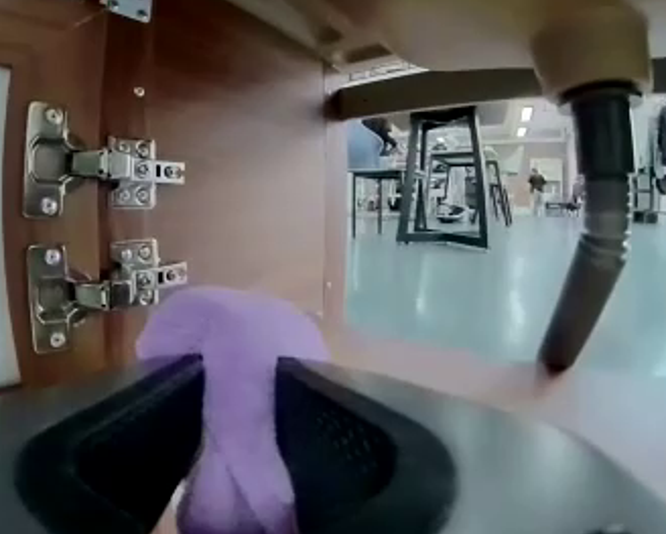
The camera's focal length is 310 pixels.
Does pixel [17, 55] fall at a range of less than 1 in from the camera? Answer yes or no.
No
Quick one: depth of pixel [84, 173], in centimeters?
12.5 cm
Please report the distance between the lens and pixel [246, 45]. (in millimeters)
232 mm
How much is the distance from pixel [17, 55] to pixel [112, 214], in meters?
0.110 m
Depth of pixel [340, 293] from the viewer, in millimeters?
492 mm
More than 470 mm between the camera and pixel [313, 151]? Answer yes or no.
No
